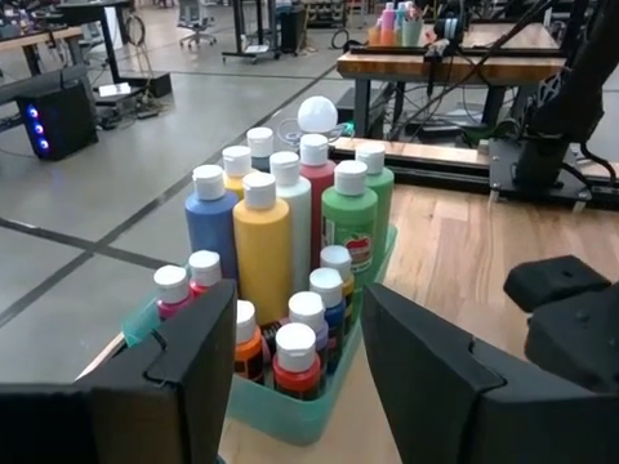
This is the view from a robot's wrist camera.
Q: Compare the green tray located at 288,418 and the green bottle located at 351,200: which one is closer to the gripper's fingertips? Return JSON.
A: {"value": "green tray"}
Q: Which side of the image would the green tray located at 288,418 move toward on its way to the pink bottle located at 170,276, the left or the right? Return JSON.
A: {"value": "left"}
Q: Relative to where the green tray located at 288,418 is in the frame, is the pink bottle located at 170,276 up or down? Return JSON.
A: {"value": "up"}
Q: Will moving the gripper forward by 50 centimeters undershoot the pink bottle located at 170,276 at the fingertips? Return JSON.
A: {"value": false}
